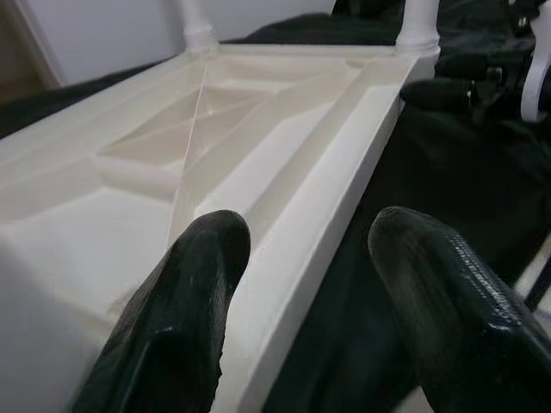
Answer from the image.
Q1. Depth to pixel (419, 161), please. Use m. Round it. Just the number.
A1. 0.30

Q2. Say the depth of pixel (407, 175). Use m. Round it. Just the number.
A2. 0.28

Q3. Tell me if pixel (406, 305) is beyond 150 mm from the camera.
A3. no

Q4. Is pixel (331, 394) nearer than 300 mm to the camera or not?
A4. yes

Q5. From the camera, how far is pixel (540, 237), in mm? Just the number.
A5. 234

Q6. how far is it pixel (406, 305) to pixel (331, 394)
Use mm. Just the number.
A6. 98

